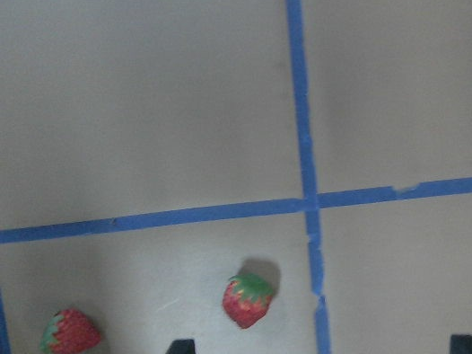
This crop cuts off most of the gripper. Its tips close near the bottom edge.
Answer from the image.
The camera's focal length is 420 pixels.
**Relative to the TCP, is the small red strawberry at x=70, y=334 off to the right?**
No

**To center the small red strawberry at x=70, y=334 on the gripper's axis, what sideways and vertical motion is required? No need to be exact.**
Move 16 centimeters left and 5 centimeters down.

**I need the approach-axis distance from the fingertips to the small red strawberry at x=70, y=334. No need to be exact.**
Around 11 centimeters forward.

